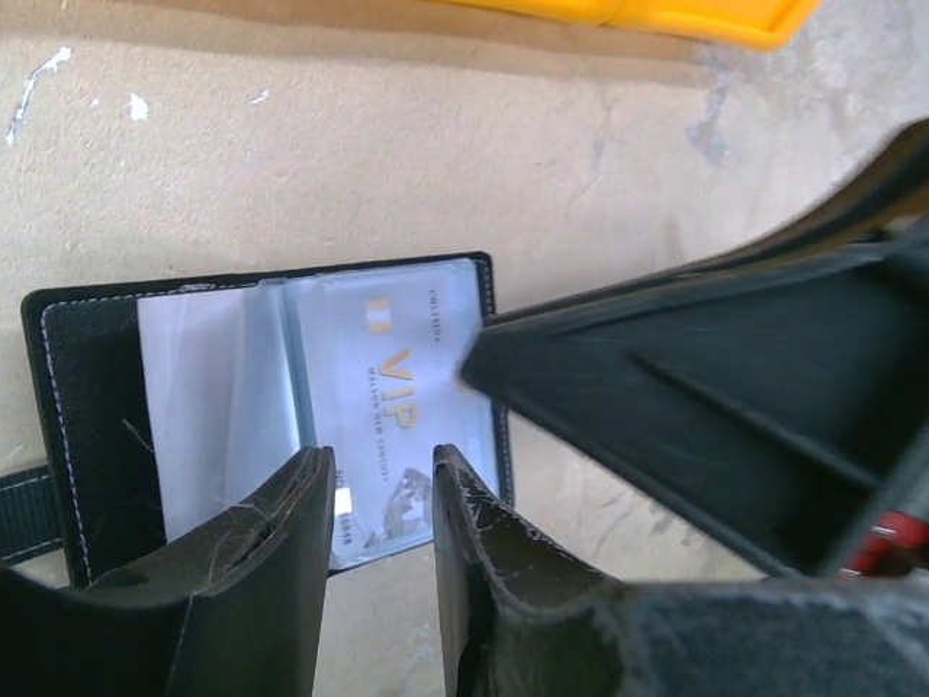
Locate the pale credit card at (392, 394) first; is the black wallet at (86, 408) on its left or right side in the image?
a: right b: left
b
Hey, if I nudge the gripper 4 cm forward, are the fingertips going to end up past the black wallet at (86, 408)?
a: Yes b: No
a
